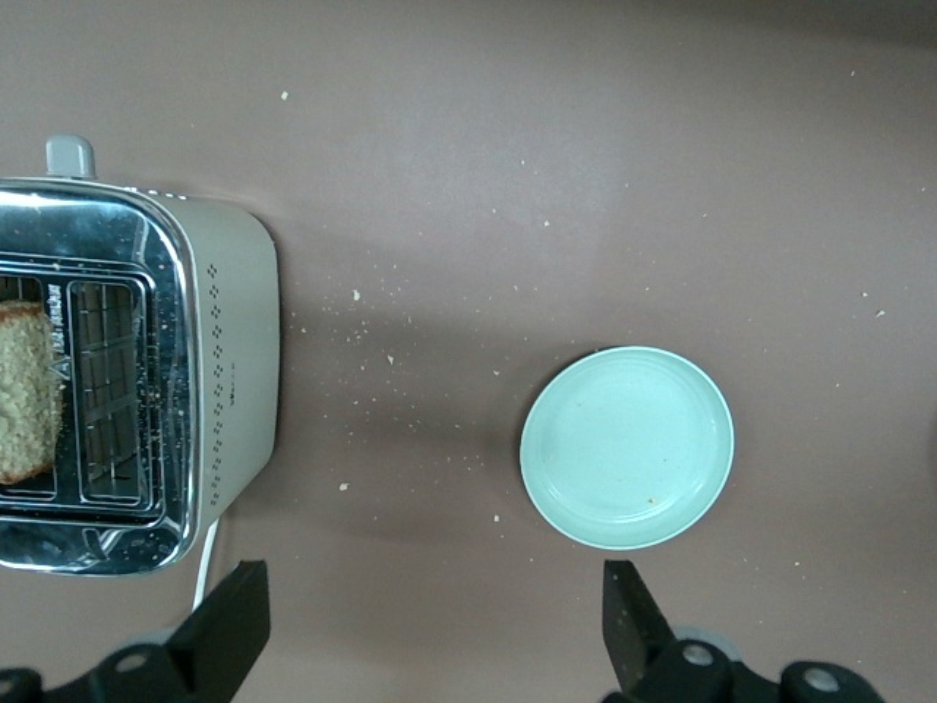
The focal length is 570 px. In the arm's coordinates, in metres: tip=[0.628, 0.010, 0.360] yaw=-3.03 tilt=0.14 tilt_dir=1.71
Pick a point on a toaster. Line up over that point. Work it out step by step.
Toaster: at (154, 289)
Where the gripper would land: (460, 336)
Gap right in the image ≈ -0.172 m
Gap up in the image ≈ 0.067 m
Image right, in the arm's axes = (cos(yaw), sin(yaw)) = (cos(-3.03), sin(-3.03)) = (-0.994, -0.111)
Image up, in the arm's axes = (-sin(yaw), cos(yaw)) = (0.111, -0.994)
Move = gap right × image right + gap up × image up = -0.172 × (-0.994, -0.111) + 0.067 × (0.111, -0.994) = (0.178, -0.048) m
Goal = tip + move = (0.628, 0.010) + (0.178, -0.048) = (0.806, -0.038) m
Distance to move = √(0.178² + (-0.048)²) = 0.184 m
Already lined up (within 0.02 m)? 0.184 ≥ 0.02, so no
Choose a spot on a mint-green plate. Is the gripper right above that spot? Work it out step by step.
Mint-green plate: at (630, 438)
Where the gripper would land: (460, 336)
Gap right in the image ≈ 0.159 m
Gap up in the image ≈ -0.100 m
Image right, in the arm's axes = (cos(yaw), sin(yaw)) = (cos(-3.03), sin(-3.03)) = (-0.994, -0.111)
Image up, in the arm's axes = (-sin(yaw), cos(yaw)) = (0.111, -0.994)
Move = gap right × image right + gap up × image up = 0.159 × (-0.994, -0.111) + (-0.100) × (0.111, -0.994) = (-0.169, 0.082) m
Goal = tip + move = (0.628, 0.010) + (-0.169, 0.082) = (0.459, 0.092) m
Distance to move = √((-0.169)² + 0.082²) = 0.188 m
Lined up (within 0.02 m)? 0.188 ≥ 0.02, so no
